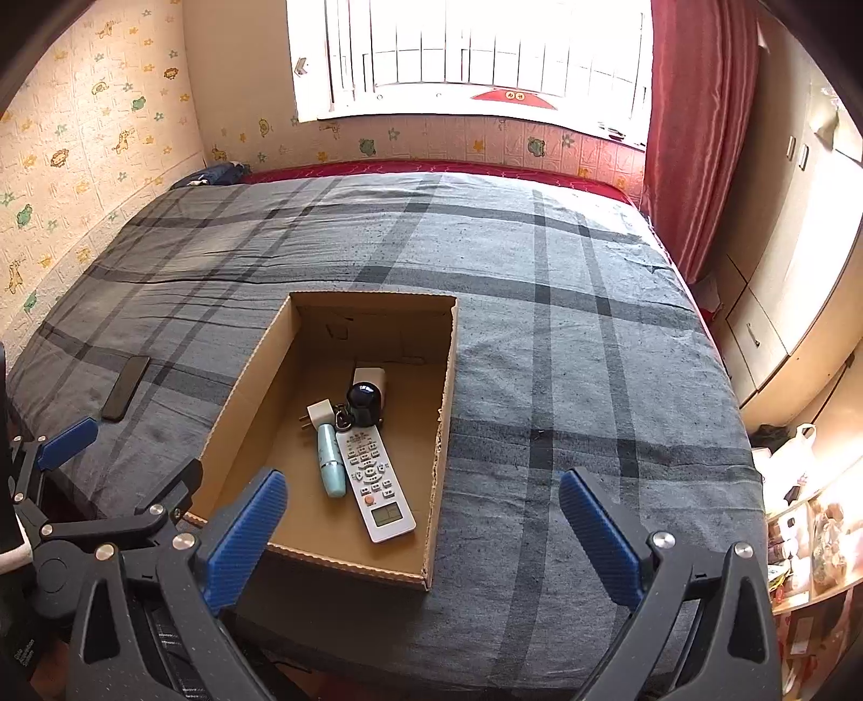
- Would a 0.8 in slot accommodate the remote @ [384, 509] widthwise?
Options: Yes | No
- No
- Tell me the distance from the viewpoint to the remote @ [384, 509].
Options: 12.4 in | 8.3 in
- 12.4 in
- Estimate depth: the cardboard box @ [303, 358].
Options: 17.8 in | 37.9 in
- 17.8 in
